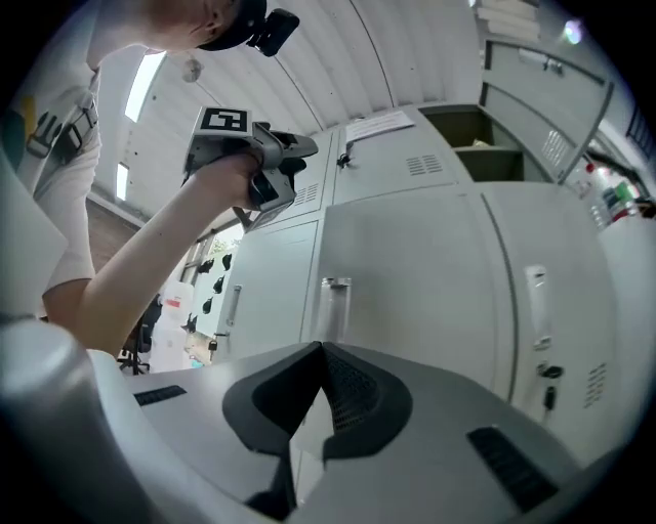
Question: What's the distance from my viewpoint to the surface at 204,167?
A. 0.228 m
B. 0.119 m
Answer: B

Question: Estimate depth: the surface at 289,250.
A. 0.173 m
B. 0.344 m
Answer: B

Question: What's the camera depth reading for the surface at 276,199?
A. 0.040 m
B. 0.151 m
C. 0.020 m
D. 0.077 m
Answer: B

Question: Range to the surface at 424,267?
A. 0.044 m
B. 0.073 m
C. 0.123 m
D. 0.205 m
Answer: D

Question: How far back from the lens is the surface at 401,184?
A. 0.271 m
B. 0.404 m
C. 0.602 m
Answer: A

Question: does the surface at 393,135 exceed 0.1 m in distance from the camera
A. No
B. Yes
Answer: B

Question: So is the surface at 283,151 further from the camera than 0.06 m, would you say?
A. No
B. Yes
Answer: B

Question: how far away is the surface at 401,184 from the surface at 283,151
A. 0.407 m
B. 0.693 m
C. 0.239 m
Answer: C

